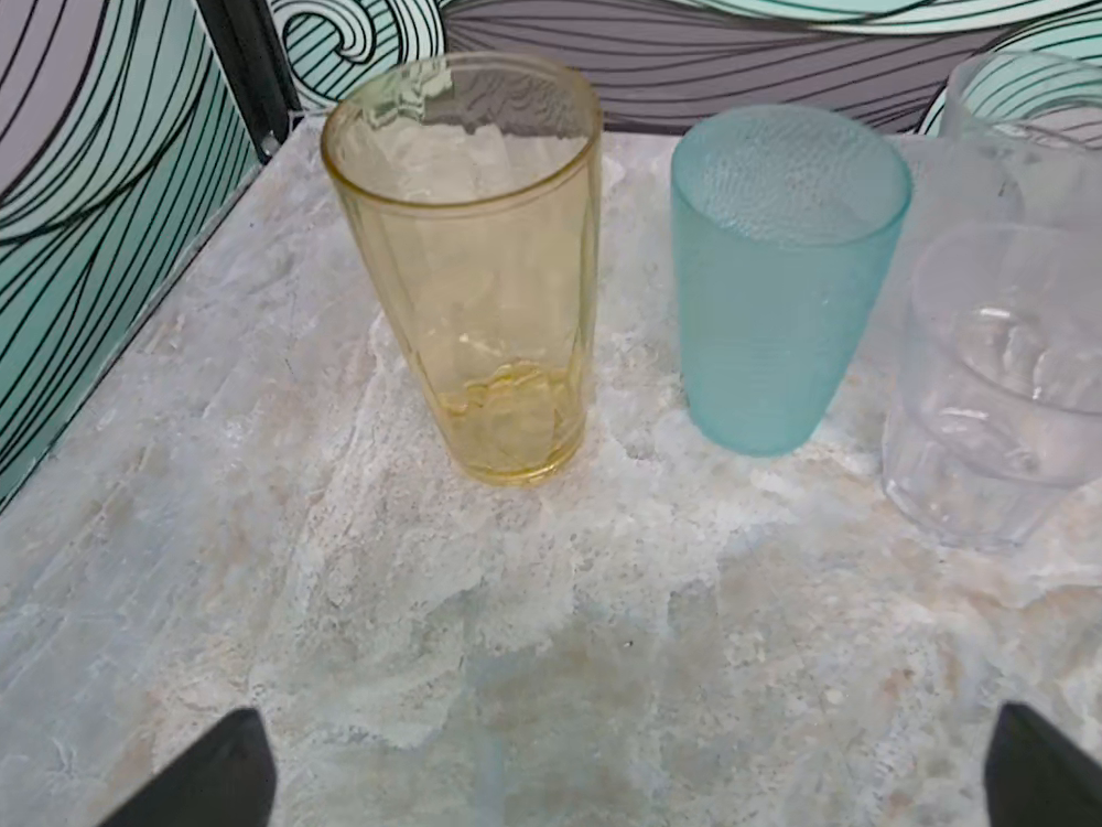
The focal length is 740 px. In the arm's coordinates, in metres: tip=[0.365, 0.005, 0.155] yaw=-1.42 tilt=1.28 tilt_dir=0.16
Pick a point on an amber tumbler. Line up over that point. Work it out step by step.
Amber tumbler: pixel (475, 272)
Spot straight below the gripper: below the image
Error right in the image ≈ -0.043 m
Error up in the image ≈ 0.130 m
Image right, in the arm's axes = (cos(yaw), sin(yaw)) = (cos(-1.42), sin(-1.42)) = (0.150, -0.989)
Image up, in the arm's axes = (-sin(yaw), cos(yaw)) = (0.989, 0.150)
Move = error right × image right + error up × image up = -0.043 × (0.150, -0.989) + 0.130 × (0.989, 0.150) = (0.122, 0.062) m
New position = tip + move = (0.365, 0.005) + (0.122, 0.062) = (0.487, 0.067) m
Length of the move = √(0.122² + 0.062²) = 0.137 m
Lined up before moving (within 0.02 m)? 0.137 ≥ 0.02, so no
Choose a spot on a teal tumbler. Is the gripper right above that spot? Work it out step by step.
Teal tumbler: pixel (778, 286)
Spot straight below the gripper: below the image
Error right in the image ≈ 0.048 m
Error up in the image ≈ 0.141 m
Image right, in the arm's axes = (cos(yaw), sin(yaw)) = (cos(-1.42), sin(-1.42)) = (0.150, -0.989)
Image up, in the arm's axes = (-sin(yaw), cos(yaw)) = (0.989, 0.150)
Move = error right × image right + error up × image up = 0.048 × (0.150, -0.989) + 0.141 × (0.989, 0.150) = (0.147, -0.026) m
New position = tip + move = (0.365, 0.005) + (0.147, -0.026) = (0.512, -0.021) m
Length of the move = √(0.147² + (-0.026)²) = 0.149 m
Lined up (within 0.02 m)? 0.149 ≥ 0.02, so no
